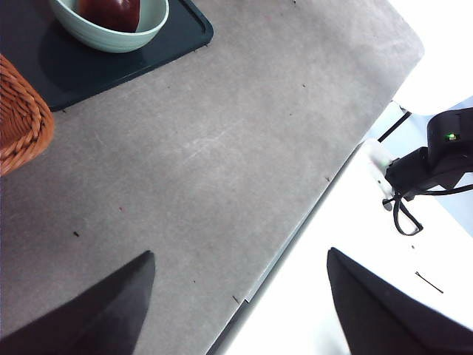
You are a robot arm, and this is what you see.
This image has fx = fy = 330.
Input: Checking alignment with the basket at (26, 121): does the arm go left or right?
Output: left
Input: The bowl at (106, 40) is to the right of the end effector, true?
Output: no
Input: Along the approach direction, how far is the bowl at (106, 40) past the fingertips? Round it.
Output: 0.25 meters ahead.
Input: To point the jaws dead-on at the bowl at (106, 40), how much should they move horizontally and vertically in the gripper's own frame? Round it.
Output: Go 0.13 meters left and 0.08 meters up.
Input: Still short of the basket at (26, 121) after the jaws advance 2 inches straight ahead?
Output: yes
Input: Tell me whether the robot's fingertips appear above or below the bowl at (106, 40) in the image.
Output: The robot's fingertips appear below the bowl at (106, 40) in the image.
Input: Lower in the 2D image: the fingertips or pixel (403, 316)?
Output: Pixel (403, 316) is lower in the 2D image.
